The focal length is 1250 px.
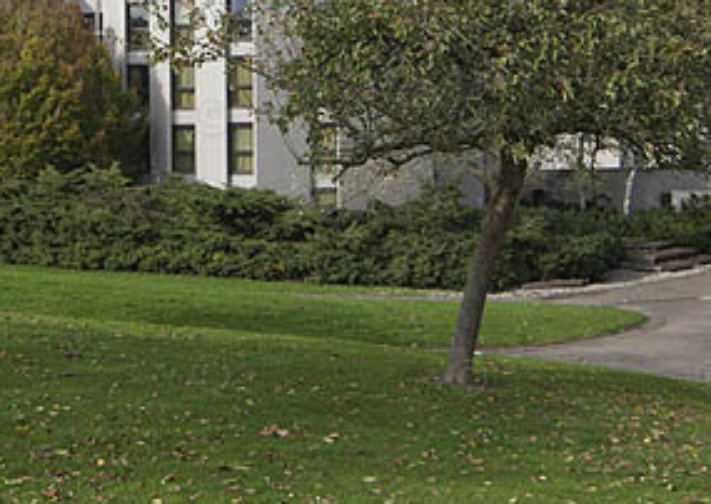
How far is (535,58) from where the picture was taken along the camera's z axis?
11509mm

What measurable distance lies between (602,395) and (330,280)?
58.5ft

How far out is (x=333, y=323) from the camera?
77.2 ft

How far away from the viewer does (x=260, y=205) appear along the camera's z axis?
34406mm

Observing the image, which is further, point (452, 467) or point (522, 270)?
point (522, 270)

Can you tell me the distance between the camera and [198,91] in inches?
1904

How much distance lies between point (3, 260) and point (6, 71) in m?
11.4

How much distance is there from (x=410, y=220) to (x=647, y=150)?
2038 centimetres

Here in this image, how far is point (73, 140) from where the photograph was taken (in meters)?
44.4

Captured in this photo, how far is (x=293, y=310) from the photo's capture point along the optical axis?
24524 millimetres

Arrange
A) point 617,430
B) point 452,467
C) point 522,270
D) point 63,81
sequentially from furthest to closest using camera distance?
point 63,81, point 522,270, point 617,430, point 452,467

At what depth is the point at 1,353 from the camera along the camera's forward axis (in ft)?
47.0

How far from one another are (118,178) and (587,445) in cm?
2458

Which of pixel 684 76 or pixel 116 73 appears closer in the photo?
pixel 684 76

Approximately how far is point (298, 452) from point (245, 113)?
37.2 meters

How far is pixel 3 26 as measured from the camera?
4479 centimetres

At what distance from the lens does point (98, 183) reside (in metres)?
35.2

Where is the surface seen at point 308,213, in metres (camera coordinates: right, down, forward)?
(-1.30, -1.06, 34.23)

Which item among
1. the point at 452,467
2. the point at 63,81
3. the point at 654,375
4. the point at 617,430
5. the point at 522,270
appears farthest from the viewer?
the point at 63,81

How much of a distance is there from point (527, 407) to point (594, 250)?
1996 cm

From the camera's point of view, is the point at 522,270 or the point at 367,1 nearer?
the point at 367,1

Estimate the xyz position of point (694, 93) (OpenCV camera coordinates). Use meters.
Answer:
(3.17, -1.50, 12.08)

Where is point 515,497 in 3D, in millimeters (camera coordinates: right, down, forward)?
(1233, 1916, 10193)
